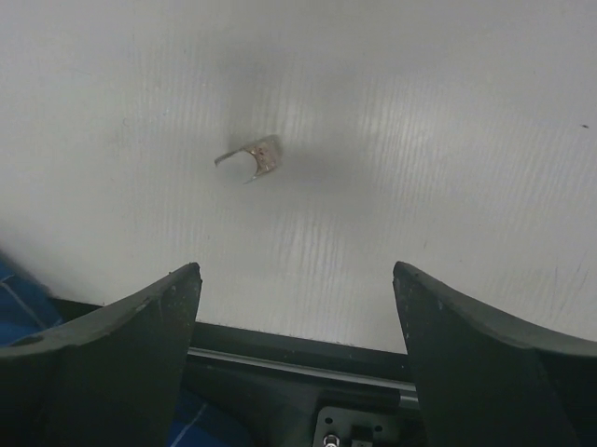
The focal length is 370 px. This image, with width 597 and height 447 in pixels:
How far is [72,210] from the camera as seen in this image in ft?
0.875

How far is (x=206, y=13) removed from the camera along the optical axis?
0.223 meters

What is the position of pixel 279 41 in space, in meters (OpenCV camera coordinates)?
(-0.013, -0.116, 0.225)

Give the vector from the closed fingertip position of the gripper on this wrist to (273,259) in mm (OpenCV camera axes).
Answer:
(-17, 5, 117)

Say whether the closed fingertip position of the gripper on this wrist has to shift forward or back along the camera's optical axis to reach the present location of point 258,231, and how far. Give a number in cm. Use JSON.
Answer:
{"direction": "forward", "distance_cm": 11.2}

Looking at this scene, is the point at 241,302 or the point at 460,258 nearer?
the point at 460,258

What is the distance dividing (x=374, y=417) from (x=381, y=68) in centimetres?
26.5

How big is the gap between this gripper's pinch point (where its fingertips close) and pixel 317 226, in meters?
0.110

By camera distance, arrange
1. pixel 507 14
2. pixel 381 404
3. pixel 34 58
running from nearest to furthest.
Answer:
1. pixel 507 14
2. pixel 34 58
3. pixel 381 404

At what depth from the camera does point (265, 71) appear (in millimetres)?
230

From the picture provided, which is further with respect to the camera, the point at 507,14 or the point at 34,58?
the point at 34,58

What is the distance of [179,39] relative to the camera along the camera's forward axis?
22.8 cm

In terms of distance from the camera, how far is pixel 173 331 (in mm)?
118

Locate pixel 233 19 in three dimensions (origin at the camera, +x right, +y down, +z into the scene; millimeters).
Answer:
(-41, -129, 223)

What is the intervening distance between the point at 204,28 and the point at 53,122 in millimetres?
124

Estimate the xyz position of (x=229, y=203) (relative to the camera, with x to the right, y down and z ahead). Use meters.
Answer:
(-0.049, -0.017, 0.257)

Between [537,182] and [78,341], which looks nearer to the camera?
[78,341]

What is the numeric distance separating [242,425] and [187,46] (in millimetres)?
289

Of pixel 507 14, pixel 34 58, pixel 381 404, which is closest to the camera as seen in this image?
pixel 507 14

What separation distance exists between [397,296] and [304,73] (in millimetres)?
157

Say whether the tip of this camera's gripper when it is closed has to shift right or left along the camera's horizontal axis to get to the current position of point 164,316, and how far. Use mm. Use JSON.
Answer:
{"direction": "left", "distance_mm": 40}

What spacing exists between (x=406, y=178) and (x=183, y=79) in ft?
0.525

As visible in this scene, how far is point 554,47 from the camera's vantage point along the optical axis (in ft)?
0.706

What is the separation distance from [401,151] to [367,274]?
0.090 meters

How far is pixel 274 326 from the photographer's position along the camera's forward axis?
283mm

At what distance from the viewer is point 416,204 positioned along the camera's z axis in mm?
247

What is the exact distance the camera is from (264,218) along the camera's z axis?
0.846ft
